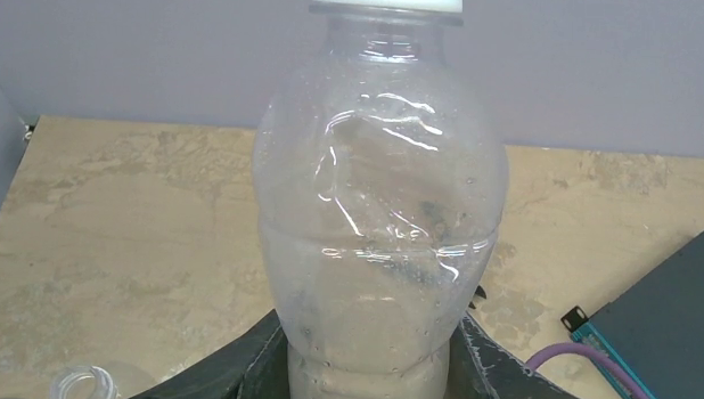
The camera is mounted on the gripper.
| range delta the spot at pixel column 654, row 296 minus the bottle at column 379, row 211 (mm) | 456 |
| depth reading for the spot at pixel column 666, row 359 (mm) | 503 |
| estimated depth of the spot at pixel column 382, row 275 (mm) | 93 |
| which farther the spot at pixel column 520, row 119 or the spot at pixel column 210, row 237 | spot at pixel column 520, row 119 |
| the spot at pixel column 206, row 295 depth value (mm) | 543 |
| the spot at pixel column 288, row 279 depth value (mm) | 98 |
